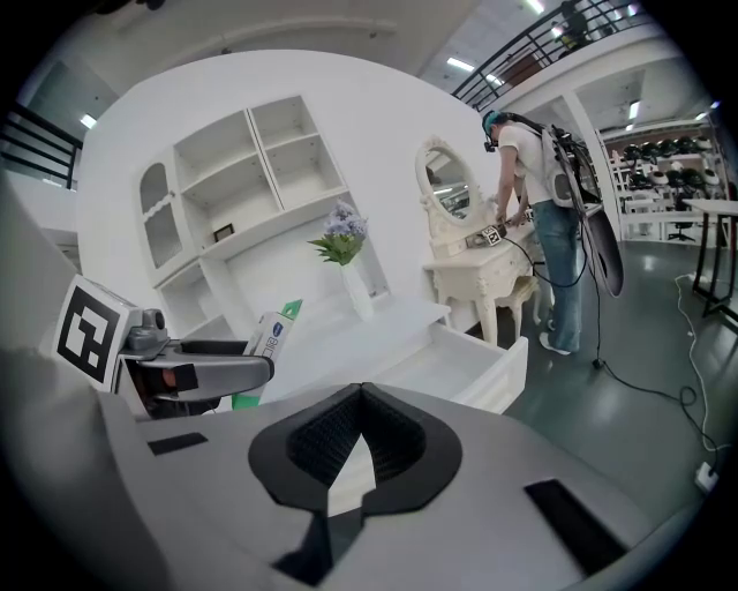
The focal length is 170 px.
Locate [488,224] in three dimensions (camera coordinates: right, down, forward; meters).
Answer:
(1.039, -0.594, 1.229)

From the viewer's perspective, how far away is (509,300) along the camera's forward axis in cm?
92.4

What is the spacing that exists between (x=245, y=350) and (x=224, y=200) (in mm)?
1019

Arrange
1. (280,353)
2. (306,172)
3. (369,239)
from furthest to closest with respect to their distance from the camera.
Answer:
1. (306,172)
2. (369,239)
3. (280,353)

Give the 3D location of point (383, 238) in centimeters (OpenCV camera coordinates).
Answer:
(11.2, -34.1, 101.6)

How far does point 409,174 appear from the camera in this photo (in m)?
1.02

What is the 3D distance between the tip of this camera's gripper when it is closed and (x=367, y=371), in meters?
0.41

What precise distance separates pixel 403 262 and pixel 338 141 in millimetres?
863

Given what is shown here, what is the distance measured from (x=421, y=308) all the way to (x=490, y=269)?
49.7 centimetres

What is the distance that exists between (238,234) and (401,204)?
3.033 feet

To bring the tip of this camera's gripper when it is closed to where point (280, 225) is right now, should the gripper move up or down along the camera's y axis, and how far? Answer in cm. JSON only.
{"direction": "up", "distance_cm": 38.0}

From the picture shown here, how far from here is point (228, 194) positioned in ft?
2.34

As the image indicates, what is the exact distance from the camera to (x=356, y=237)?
0.51 m

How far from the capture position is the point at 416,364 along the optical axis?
18.85 inches

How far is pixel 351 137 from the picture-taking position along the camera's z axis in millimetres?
874

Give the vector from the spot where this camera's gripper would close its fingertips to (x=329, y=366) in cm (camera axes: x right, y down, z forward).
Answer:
(-8.8, 13.8, 33.7)

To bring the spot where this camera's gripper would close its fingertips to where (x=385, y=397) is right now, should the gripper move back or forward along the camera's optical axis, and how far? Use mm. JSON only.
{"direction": "back", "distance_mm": 20}

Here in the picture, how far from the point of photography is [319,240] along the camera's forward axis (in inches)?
21.69

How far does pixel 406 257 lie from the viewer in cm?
107.1

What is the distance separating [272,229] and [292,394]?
0.70 m

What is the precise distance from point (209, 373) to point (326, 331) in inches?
23.12

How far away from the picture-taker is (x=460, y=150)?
43.01 inches

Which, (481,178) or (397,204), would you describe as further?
(481,178)

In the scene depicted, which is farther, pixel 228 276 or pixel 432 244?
pixel 432 244

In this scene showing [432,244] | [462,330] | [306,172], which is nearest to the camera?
[306,172]

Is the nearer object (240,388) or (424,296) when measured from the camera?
(240,388)

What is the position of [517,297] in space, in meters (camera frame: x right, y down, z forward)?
(0.949, 0.013, 0.884)
